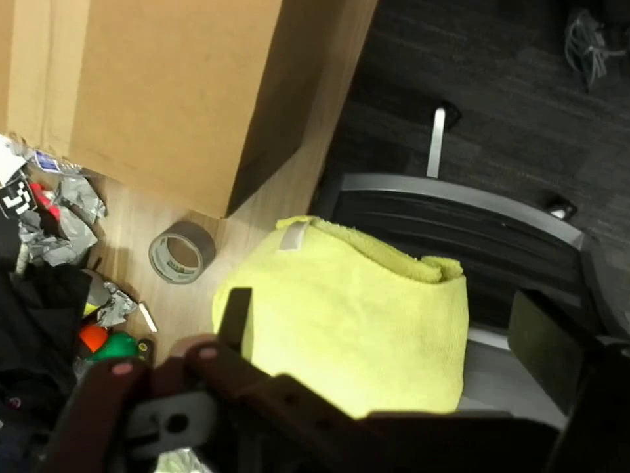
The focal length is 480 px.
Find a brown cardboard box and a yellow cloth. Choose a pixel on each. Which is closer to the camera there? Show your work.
Brown cardboard box: pixel (157, 89), depth ≈ 38.5 cm
Yellow cloth: pixel (359, 320), depth ≈ 30.2 cm
Compare the depths: 30.2 < 38.5
Answer: yellow cloth
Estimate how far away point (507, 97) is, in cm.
121.6
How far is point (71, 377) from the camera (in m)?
0.80
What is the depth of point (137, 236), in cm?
78.4
